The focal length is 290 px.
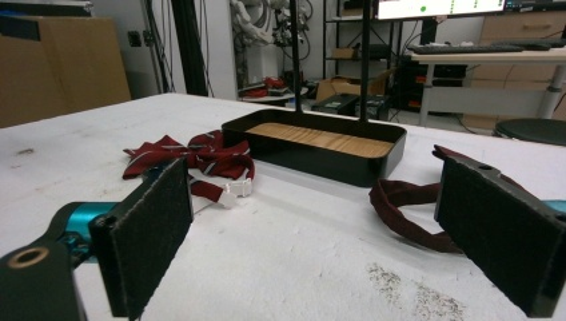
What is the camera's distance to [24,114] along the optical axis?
1516mm

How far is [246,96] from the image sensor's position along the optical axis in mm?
2937

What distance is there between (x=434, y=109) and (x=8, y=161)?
6.102 ft

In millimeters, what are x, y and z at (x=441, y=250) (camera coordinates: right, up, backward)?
(101, -58, -183)

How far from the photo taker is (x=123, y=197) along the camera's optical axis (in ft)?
0.872

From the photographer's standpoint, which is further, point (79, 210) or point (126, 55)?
point (126, 55)

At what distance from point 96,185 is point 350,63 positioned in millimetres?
3219

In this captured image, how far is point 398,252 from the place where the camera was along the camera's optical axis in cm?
18.7

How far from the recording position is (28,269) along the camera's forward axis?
5.2 centimetres

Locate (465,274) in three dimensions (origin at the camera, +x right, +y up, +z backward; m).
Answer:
(0.107, -0.067, -0.169)

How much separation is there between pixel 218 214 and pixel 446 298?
165 mm

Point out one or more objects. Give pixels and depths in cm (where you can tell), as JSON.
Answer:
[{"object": "plain maroon band", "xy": [406, 206]}, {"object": "wooden floor", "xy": [331, 139], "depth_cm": 34.9}, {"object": "dark red striped bow tie", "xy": [192, 157]}]

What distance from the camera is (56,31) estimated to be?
152.6cm

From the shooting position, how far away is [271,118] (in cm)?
41.5

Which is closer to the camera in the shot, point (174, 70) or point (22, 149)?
point (22, 149)

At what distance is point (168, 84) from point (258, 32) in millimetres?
1566

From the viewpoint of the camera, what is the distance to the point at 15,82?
4.762ft

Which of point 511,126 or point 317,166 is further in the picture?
point 511,126
